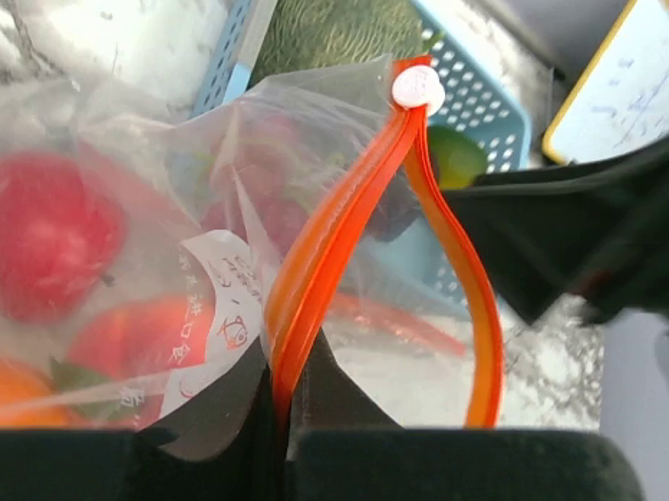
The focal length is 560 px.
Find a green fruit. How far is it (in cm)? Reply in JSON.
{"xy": [339, 12], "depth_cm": 33.0}
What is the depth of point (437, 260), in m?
0.46
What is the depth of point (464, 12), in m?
0.62
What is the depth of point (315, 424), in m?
0.08
